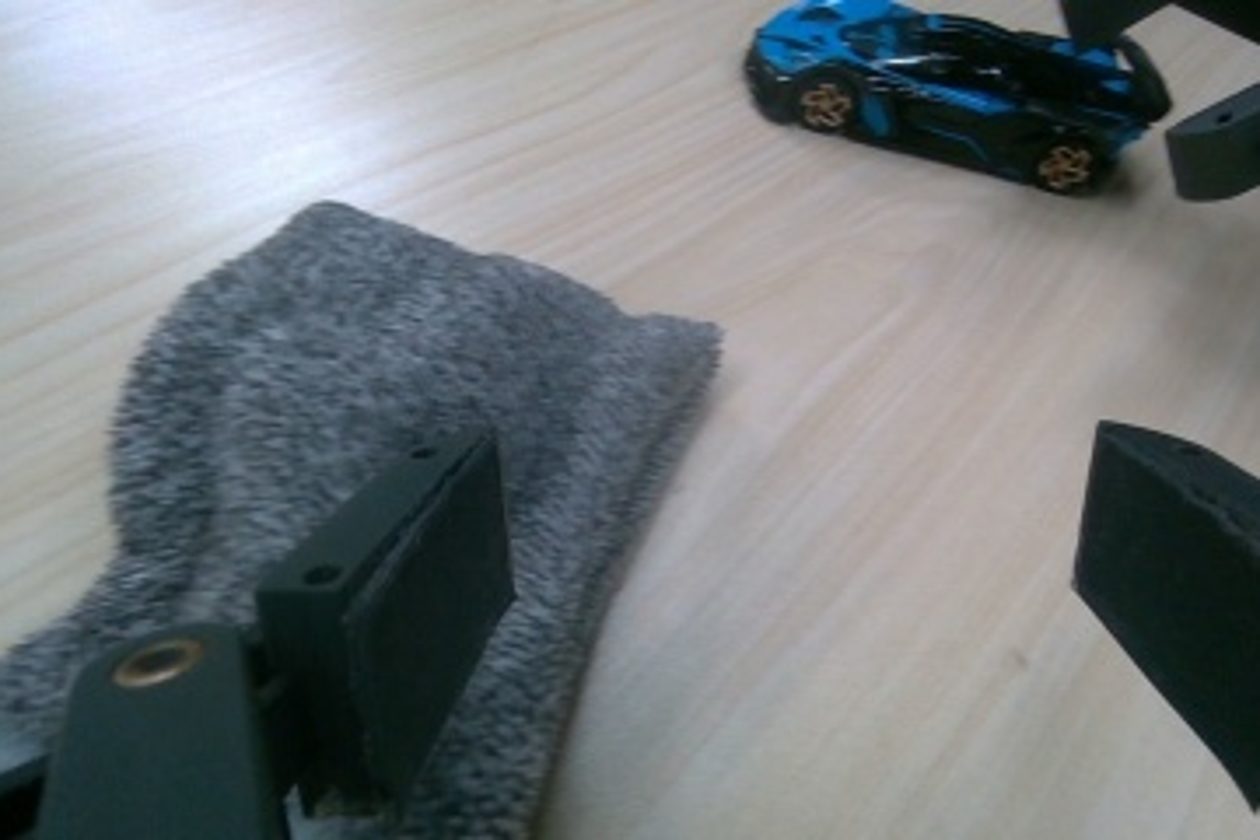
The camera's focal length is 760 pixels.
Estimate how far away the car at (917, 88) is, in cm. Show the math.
Physical size ≈ 14.6 cm
Edges: (743, 63), (1149, 123)
Size in pixels = √((1149 - 743)² + (123 - 63)²) = 410 px
Distance from the camera = focal length × physical size / size in pixels = 760 × 14.6 / 410 = 27.1 cm
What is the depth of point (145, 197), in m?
0.21
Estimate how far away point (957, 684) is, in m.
0.16
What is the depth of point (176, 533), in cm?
13.1
